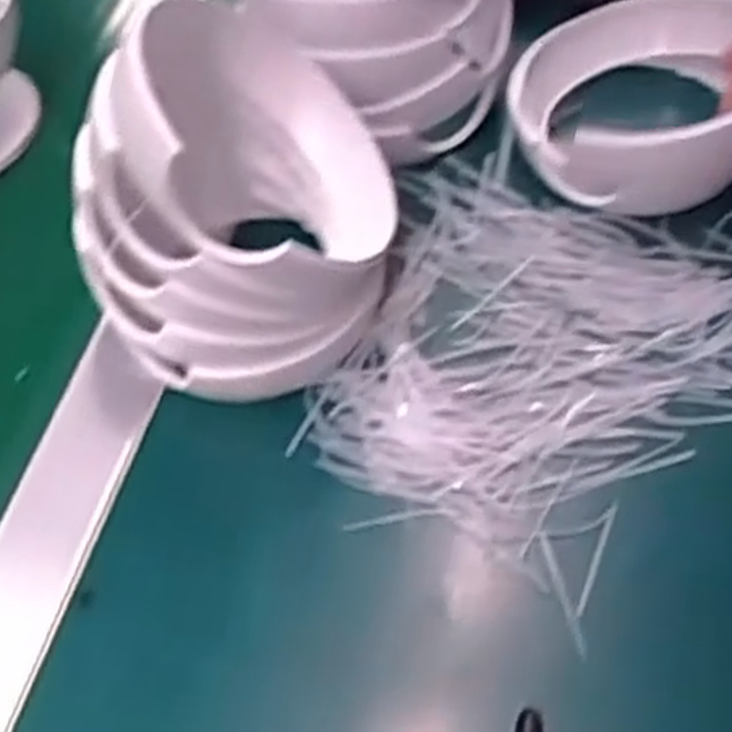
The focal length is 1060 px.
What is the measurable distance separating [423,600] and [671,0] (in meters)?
0.31

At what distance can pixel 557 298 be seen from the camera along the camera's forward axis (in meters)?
0.45

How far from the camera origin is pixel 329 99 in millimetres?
447

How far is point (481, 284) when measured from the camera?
18.31 inches

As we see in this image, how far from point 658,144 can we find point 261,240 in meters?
0.19

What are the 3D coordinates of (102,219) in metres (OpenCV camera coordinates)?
(-0.094, -0.051, 0.395)

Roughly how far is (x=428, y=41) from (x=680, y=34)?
133 millimetres

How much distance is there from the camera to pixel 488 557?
0.39 metres

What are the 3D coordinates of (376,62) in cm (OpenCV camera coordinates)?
(0.6, -12.7, 46.6)

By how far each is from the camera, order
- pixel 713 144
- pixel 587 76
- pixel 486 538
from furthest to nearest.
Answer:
pixel 587 76
pixel 713 144
pixel 486 538

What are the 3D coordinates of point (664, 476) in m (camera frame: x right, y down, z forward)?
(0.115, 0.043, 0.398)

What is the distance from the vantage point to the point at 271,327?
0.40 m

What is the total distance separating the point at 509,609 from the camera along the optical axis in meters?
0.38

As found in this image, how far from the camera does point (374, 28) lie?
0.45 meters

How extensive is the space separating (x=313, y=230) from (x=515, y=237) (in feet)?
0.30

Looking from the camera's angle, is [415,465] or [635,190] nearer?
[415,465]

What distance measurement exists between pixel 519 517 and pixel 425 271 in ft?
0.43

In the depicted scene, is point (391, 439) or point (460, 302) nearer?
point (391, 439)

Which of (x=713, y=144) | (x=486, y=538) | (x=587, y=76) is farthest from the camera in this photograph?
(x=587, y=76)

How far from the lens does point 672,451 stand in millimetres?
405

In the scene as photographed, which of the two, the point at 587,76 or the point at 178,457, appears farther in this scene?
the point at 587,76

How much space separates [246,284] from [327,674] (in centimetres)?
15.1

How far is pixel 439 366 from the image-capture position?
1.442ft
